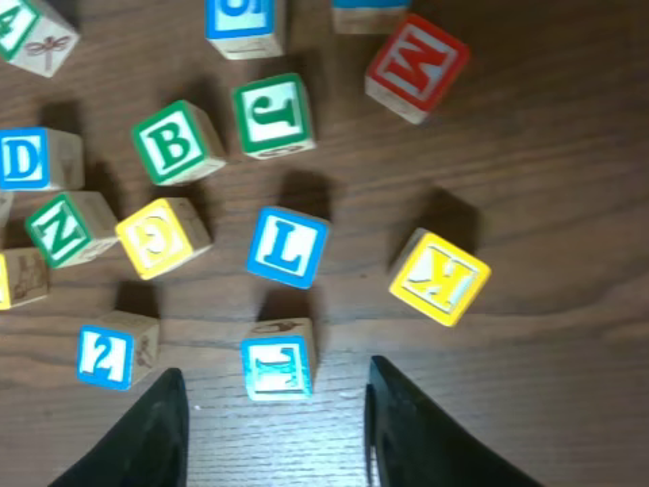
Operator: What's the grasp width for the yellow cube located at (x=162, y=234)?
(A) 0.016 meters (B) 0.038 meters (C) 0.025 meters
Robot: B
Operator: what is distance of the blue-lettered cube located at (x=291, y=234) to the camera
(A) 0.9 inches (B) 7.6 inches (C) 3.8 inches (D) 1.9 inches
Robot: B
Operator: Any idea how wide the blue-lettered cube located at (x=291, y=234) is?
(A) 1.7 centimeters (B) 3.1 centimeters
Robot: B
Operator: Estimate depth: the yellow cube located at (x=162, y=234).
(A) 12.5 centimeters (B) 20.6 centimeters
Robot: B
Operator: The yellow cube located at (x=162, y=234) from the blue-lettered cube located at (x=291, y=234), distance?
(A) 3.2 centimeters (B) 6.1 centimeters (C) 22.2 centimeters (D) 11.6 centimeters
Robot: B
